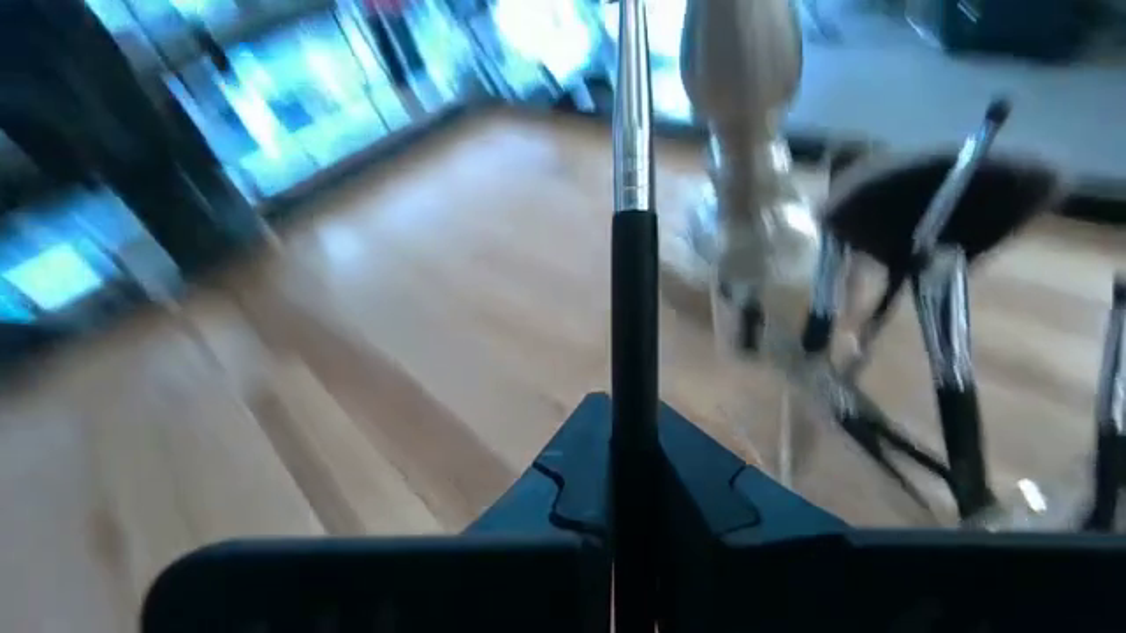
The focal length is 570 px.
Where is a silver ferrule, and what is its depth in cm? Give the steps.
Pixel: (940, 282)
Edge pixels: (938, 248), (946, 385)
Span in the image = √((946 − 938)² + (385 − 248)²) = 137 px
Physical span ≈ 4.7 cm
Depth = focal length × physical span / span in the image = 570 × 4.7 / 137 = 19.6 cm
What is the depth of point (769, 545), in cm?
5.4
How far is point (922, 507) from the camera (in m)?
0.23
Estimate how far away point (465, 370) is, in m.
0.35
